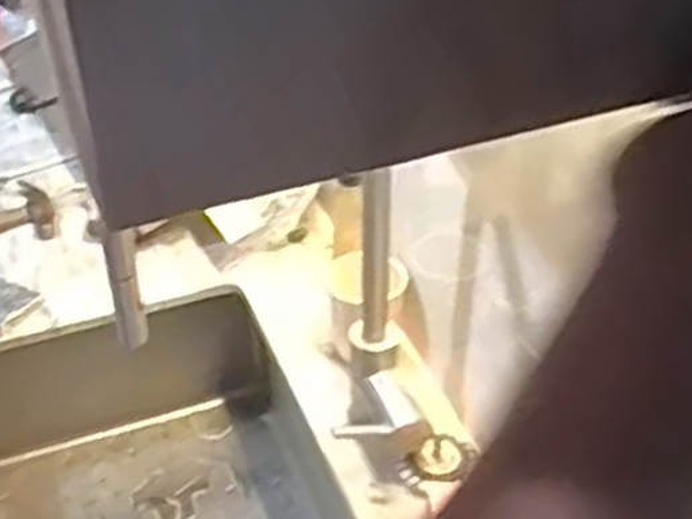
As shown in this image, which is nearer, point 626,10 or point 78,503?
point 626,10

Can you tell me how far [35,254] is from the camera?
121.7 centimetres

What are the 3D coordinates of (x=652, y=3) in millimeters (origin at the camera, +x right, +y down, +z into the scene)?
(80, -68, 275)

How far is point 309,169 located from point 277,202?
2.936 ft

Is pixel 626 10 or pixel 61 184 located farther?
pixel 61 184

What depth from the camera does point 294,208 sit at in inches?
46.02

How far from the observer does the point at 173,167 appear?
252 millimetres

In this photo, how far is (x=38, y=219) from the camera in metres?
1.25

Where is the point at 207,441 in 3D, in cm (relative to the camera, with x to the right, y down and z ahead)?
(-18.3, 23.9, 127.3)

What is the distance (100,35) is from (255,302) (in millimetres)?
954

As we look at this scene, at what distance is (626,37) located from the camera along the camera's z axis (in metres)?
0.28

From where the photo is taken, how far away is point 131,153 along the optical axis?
0.25 m

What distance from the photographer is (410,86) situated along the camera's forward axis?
266mm

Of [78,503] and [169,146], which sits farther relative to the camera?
[78,503]

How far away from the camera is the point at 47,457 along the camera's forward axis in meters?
1.24

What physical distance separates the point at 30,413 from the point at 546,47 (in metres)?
1.10

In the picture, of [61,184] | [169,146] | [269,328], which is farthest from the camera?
[61,184]

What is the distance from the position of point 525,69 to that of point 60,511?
1.07m

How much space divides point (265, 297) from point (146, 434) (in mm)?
271

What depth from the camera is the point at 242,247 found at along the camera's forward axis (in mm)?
1200

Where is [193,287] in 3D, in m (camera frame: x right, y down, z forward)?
(-0.187, 0.035, 1.186)

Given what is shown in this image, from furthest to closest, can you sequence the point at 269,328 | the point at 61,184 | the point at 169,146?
the point at 61,184 > the point at 269,328 > the point at 169,146

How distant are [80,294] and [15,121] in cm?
42.9
